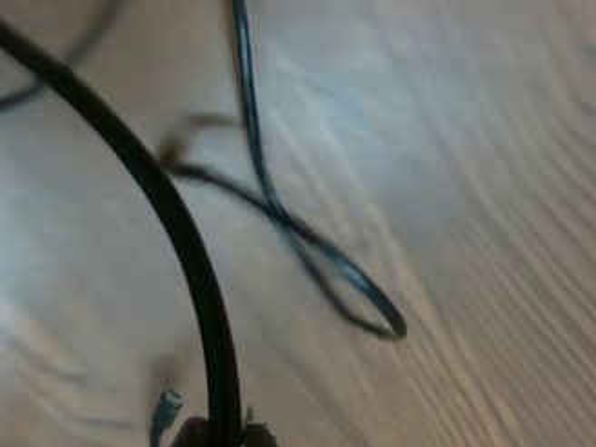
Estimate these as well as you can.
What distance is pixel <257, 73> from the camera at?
9.5 inches
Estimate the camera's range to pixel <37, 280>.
10.1 inches
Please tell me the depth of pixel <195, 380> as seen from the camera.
11.5 inches
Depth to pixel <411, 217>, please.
11.0 inches
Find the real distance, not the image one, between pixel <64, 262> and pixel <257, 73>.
4.7 inches
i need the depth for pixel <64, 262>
10.1 inches
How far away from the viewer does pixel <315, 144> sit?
10.1 inches
